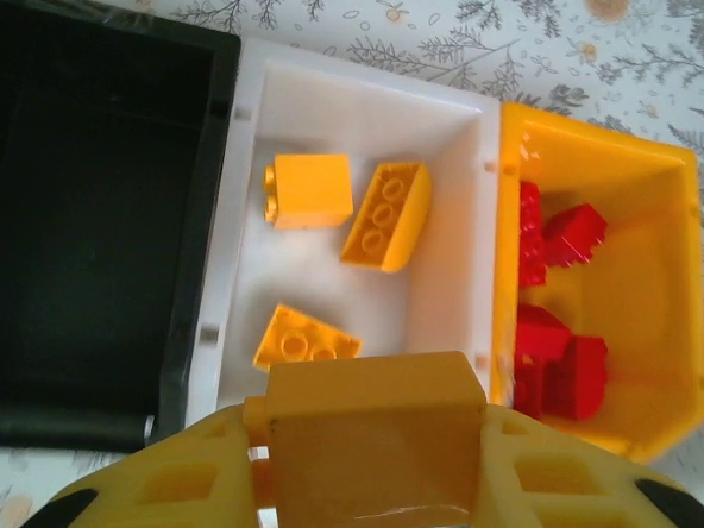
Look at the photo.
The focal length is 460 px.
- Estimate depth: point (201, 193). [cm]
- 17.8 cm
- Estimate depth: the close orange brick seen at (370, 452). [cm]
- 8.3 cm
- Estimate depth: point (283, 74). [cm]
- 20.1 cm
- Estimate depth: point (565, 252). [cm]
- 27.6 cm
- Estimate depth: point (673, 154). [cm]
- 24.1 cm
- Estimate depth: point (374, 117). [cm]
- 22.7 cm
